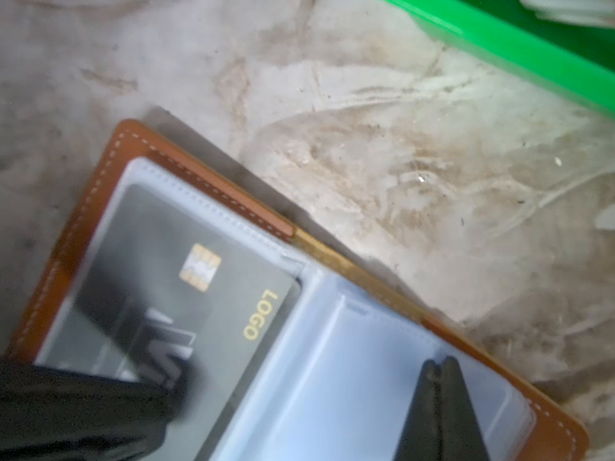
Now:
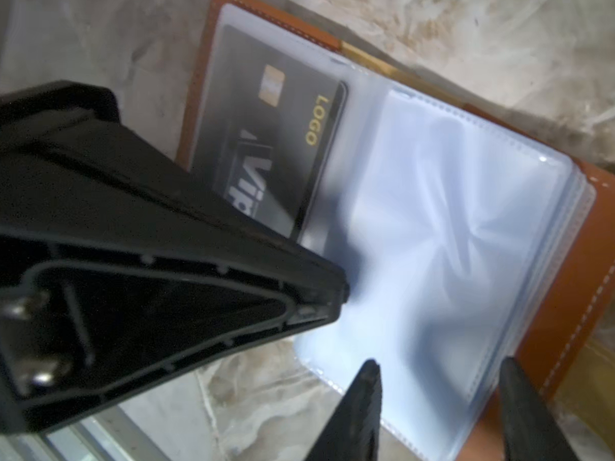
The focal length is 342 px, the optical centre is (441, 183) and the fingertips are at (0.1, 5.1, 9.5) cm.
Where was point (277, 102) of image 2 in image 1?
[206, 287]
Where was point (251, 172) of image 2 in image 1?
[159, 358]
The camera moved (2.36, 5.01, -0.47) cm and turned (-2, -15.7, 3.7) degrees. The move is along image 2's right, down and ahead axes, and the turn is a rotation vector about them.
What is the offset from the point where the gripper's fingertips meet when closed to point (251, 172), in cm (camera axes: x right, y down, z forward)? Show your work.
Same point in image 1: (159, 358)
Lens distortion: small
With the camera's turn undone = (159, 358) rotated by (2, 15.7, -3.7) degrees = (302, 330)
Disparity in y = 330 - 172 = 158 px
Pixels from centre = 330 - 183 = 147 px
Depth = (focal length × move down - pixels from centre × move ahead) / disparity = (342 × 5.01 - 147 × (-0.47)) / 158 = (1713.42 - (-69.09)) / 158 = 1782.51 / 158 = 11.3 cm
Right of the camera = (x - centre x) × depth / focal length = (251 - 441) × 11.3 / 342 = -6.3 cm
Down from the camera = (y - centre y) × depth / focal length = (172 - 183) × 11.3 / 342 = -0.4 cm
From the fingertips = (right, down, depth) - fingertips = (-6.3, -0.4, 11.3) - (0.1, 5.1, 9.5) = (-6.4, -5.5, 1.8) cm
Is that point where the fingertips would close? no
